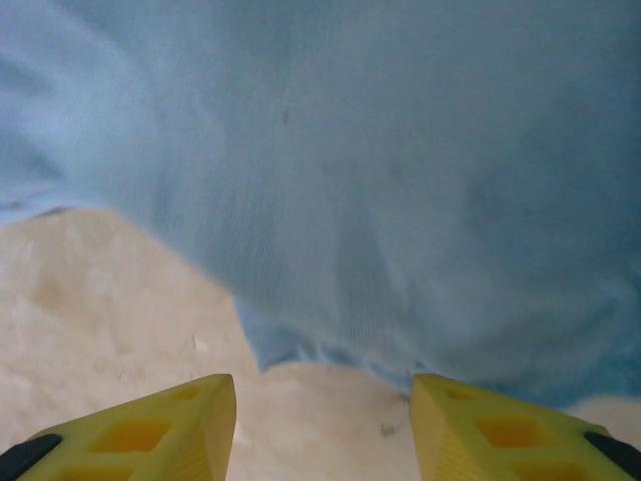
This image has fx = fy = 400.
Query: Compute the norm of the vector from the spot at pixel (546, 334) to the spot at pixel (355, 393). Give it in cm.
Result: 6.7
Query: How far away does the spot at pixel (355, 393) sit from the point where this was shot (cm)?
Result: 14.4
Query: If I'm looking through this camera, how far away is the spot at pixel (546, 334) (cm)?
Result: 11.5
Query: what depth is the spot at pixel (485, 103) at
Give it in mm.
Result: 107
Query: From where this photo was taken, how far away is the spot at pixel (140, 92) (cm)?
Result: 14.7
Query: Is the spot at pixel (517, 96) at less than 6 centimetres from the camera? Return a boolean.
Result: False
